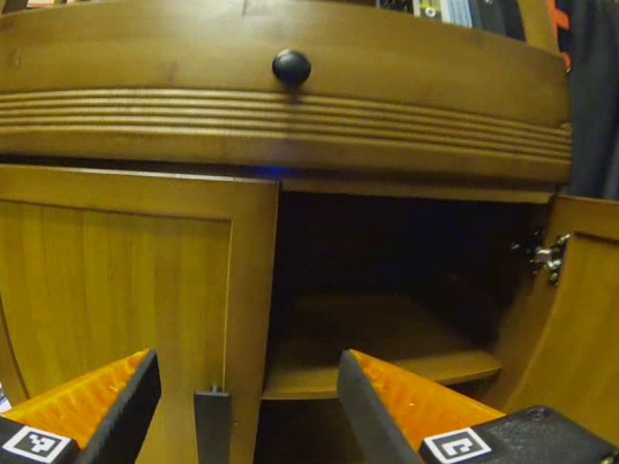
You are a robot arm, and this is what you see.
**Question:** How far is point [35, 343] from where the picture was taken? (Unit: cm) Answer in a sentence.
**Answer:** In camera coordinates, point [35, 343] has a depth of 24.8 centimeters.

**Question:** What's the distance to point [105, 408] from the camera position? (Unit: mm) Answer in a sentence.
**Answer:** Point [105, 408] lies at roughly 95 millimeters from the camera.

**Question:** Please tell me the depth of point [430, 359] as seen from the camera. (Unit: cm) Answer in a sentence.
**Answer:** Point [430, 359] lies at roughly 36.6 centimeters from the camera.

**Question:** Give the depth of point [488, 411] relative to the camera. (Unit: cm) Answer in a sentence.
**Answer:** From where the picture was taken, point [488, 411] is about 9.9 centimeters away.

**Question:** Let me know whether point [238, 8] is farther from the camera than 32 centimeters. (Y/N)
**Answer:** N

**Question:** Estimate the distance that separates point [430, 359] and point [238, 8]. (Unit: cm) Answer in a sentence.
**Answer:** A straight line from point [430, 359] to point [238, 8] would be 40.8 centimeters long.

